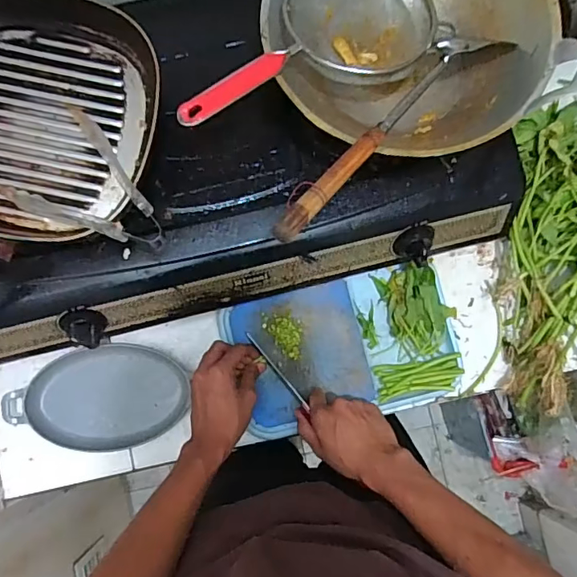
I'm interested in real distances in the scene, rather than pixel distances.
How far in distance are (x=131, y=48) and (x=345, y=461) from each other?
1.701ft

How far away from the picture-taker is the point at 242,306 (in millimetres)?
670

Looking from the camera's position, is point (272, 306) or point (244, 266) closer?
point (244, 266)

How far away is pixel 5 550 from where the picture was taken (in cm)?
74.7

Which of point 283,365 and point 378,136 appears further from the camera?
point 283,365

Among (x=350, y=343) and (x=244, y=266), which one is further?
(x=350, y=343)

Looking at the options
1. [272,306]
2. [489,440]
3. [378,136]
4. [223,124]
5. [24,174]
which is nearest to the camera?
[378,136]

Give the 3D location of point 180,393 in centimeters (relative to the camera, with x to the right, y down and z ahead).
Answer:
(-14.7, 14.4, 67.1)

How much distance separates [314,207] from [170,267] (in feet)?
0.69

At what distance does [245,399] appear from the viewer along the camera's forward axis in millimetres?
584

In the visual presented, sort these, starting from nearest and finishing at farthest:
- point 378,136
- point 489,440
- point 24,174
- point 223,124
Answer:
point 378,136 → point 24,174 → point 223,124 → point 489,440

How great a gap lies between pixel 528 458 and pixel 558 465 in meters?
0.07

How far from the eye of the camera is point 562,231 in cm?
68.6

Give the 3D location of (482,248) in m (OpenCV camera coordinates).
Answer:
(0.281, -0.057, 0.734)

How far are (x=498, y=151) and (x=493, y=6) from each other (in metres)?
0.15

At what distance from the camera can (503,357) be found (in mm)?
701

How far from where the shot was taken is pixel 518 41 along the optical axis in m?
0.56

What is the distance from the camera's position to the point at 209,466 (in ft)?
1.69

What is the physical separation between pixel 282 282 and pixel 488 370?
1.055 feet

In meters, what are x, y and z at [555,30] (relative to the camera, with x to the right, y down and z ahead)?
(0.268, -0.259, 0.524)

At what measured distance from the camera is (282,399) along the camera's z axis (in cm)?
66.1

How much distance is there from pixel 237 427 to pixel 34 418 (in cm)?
28.6

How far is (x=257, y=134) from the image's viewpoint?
60.3cm
